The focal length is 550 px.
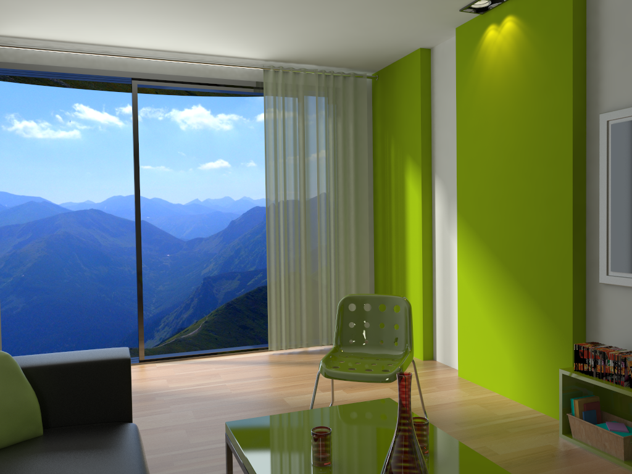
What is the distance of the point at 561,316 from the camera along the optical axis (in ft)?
10.6

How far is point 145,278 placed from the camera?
10642 millimetres

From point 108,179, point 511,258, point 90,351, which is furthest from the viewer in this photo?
point 108,179

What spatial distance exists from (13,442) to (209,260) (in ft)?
29.3

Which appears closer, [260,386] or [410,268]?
[260,386]

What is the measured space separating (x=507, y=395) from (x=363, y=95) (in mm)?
2984

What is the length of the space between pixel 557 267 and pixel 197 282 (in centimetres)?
861

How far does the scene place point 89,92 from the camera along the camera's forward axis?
1017cm

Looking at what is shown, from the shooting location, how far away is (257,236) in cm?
1104

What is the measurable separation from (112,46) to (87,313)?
705cm

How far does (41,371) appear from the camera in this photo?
2310 mm

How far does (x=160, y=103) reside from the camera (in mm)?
10643

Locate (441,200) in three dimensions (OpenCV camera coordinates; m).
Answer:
(1.04, -0.30, 4.52)

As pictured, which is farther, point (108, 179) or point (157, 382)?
point (108, 179)

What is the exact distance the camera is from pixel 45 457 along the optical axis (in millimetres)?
1965

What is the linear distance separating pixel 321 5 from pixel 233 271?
7.91 m

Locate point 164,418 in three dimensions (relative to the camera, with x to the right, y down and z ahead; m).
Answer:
(-0.94, 1.13, 3.39)

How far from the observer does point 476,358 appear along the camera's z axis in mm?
3974

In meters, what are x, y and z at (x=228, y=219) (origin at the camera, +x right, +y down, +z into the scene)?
(-1.75, -0.35, 11.00)

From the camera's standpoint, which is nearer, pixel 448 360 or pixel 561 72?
pixel 561 72

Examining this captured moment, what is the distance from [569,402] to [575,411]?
0.07 m

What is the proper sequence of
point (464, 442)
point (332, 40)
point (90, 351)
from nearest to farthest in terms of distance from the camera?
point (90, 351)
point (464, 442)
point (332, 40)

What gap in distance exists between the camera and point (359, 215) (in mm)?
5256
